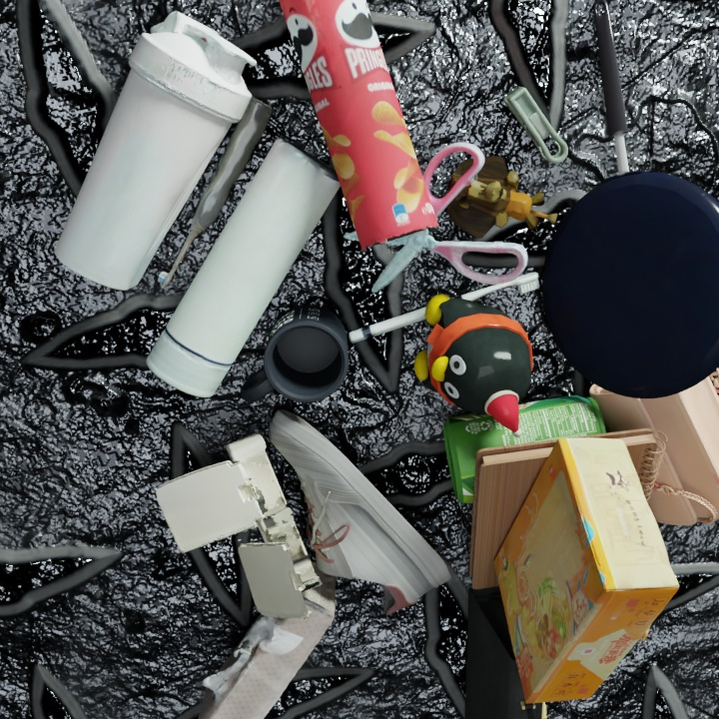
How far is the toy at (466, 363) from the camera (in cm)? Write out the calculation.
Edge pixels: (433, 296), (517, 432)
Real size across the view ≈ 14.3 cm
Size in pixels = sqrt((517 - 433)^2 + (432 - 296)^2) = 160 px
Focal length ≈ 920 px
Depth = focal length * real size / size in pixels = 920 * 14.3 / 160 = 82.2 cm
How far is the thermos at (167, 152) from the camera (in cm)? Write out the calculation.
Edge pixels: (215, 31), (88, 280)
Real size across the view ≈ 22.8 cm
Size in pixels = sqrt((215 - 88)^2 + (280 - 31)^2) = 280 px
Depth = focal length * real size / size in pixels = 920 * 22.8 / 280 = 74.9 cm
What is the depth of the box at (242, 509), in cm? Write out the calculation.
Edge pixels: (232, 442), (301, 617)
Real size across the view ≈ 15.8 cm
Size in pixels = sqrt((301 - 232)^2 + (617 - 442)^2) = 188 px
Depth = focal length * real size / size in pixels = 920 * 15.8 / 188 = 77.3 cm
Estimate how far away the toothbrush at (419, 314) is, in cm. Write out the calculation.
Edge pixels: (349, 340), (538, 278)
Real size across the view ≈ 18.6 cm
Size in pixels = sqrt((538 - 349)^2 + (340 - 278)^2) = 199 px
Depth = focal length * real size / size in pixels = 920 * 18.6 / 199 = 86.0 cm
